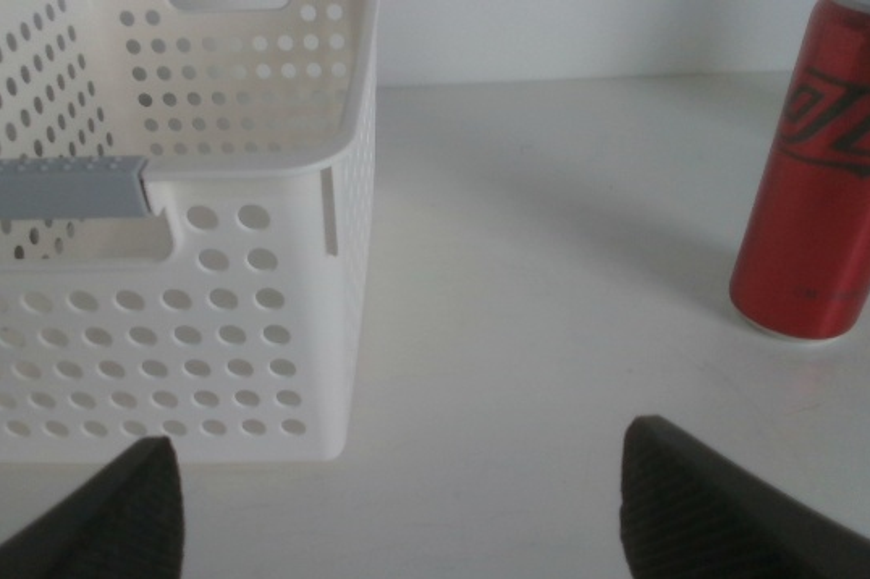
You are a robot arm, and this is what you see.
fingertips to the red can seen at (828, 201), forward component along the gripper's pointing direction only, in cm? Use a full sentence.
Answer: Looking down the gripper's axis, the fingertips are behind the red can seen at (828, 201) by 18.1 centimetres.
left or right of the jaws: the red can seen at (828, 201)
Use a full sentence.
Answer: The side of the gripper that the red can seen at (828, 201) is on is the right.
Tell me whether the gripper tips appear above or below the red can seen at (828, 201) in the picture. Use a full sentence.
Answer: In the picture, the gripper tips are below the red can seen at (828, 201).
